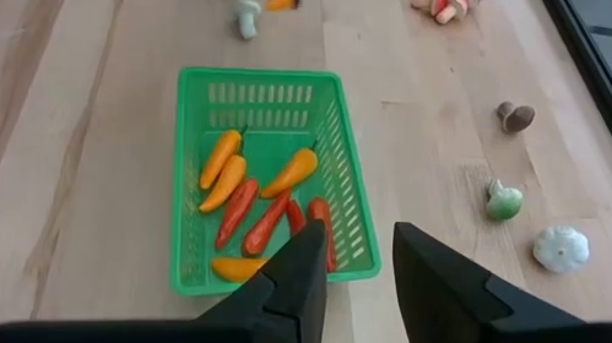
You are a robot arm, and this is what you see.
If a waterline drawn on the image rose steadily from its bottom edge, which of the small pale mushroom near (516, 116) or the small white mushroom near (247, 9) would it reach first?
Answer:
the small pale mushroom
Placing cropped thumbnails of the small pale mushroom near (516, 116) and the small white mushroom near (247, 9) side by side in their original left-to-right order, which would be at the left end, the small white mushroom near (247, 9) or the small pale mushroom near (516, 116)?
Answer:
the small white mushroom
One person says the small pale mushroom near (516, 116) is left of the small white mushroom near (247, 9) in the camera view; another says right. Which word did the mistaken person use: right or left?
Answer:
left
